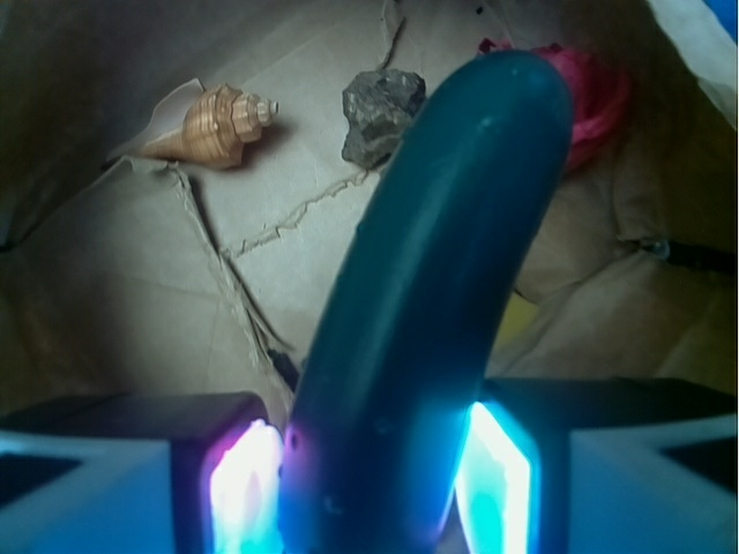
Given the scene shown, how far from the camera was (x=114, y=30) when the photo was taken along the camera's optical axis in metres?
0.13

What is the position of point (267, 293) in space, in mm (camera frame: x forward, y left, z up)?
(165, 36, -5)

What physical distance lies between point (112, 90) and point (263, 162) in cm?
6.8

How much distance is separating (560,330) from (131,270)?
0.19 m

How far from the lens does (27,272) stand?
0.17 m

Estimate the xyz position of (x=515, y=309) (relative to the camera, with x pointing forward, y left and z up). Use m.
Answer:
(0.161, -0.070, -0.012)

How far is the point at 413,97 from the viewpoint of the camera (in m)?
0.14

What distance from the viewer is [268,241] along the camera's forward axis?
163mm

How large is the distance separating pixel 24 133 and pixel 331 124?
12.2 cm

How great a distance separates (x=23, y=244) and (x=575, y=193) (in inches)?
9.70

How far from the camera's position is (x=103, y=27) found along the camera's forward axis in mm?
128

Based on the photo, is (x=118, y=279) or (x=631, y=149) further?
(x=118, y=279)

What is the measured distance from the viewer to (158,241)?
0.531 feet

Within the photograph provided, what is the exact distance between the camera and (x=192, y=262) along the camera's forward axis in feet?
0.53

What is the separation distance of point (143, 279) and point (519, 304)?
6.44 inches

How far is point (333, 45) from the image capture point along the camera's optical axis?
15.5 centimetres

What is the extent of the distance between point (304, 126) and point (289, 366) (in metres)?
0.10

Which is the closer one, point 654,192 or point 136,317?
point 654,192

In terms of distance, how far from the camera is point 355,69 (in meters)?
0.16

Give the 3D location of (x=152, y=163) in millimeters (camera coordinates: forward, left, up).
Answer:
(161, 86, 52)

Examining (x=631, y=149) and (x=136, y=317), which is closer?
(x=631, y=149)
